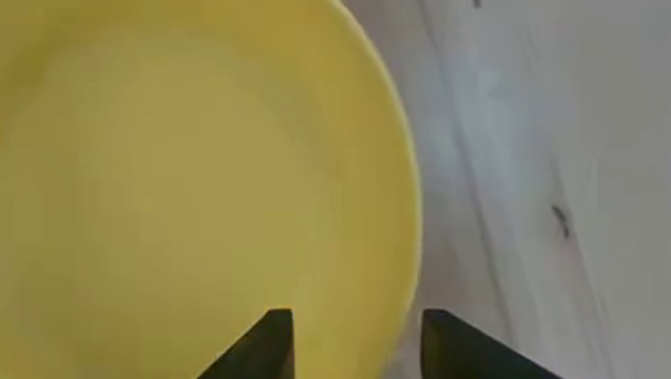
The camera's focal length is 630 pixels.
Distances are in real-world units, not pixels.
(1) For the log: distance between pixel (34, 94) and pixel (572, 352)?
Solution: approx. 6.6 in
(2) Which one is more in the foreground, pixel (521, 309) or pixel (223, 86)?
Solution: pixel (223, 86)
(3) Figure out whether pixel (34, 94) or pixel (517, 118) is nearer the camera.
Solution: pixel (34, 94)
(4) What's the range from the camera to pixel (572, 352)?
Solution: approx. 7.6 in
